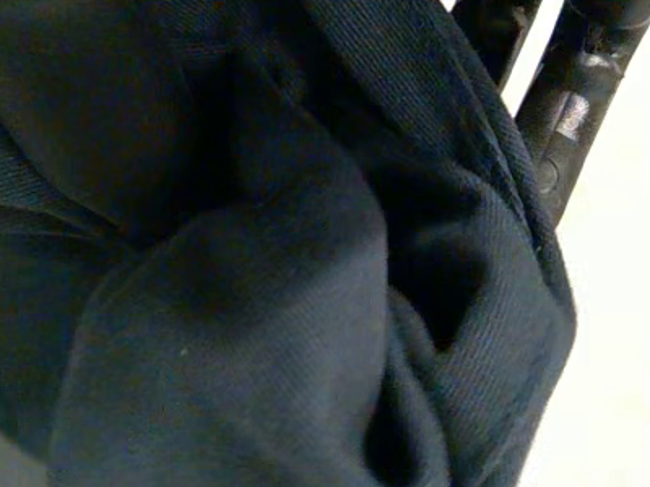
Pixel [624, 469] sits 520 millimeters from the camera.
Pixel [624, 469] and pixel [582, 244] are 186 millimeters apart.
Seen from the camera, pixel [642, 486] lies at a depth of 516 millimeters.
